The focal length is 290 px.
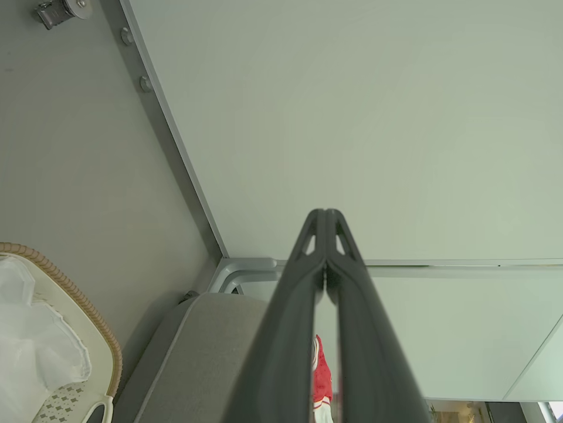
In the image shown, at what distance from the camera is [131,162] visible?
692 mm

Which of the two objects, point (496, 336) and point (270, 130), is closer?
point (270, 130)

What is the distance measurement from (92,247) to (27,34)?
0.378 m

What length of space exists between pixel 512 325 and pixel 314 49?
43.18 inches

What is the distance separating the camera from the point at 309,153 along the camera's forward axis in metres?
0.690

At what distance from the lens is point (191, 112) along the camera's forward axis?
68.9cm

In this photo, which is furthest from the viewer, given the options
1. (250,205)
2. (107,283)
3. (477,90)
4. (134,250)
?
(250,205)

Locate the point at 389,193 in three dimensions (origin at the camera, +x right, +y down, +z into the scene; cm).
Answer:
(28.1, -4.6, 71.1)

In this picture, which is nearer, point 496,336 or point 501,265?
point 501,265

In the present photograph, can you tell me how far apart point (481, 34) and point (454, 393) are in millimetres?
1502

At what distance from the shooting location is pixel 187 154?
2.513 ft

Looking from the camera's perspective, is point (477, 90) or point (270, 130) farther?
point (270, 130)

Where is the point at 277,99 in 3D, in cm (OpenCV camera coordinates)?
(-0.6, -24.7, 62.5)

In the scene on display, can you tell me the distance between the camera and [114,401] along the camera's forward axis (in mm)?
619

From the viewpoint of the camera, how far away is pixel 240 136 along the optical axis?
0.700 meters

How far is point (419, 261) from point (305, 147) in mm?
501

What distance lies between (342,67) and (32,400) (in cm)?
74.2

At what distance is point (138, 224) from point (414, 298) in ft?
2.802

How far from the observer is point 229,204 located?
0.847 meters

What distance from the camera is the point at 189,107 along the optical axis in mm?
682

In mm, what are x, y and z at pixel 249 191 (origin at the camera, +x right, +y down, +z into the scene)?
(-84, -55, 802)

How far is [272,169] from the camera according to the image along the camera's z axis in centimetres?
74.0

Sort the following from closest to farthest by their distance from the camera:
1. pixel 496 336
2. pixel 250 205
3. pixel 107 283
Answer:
pixel 107 283, pixel 250 205, pixel 496 336
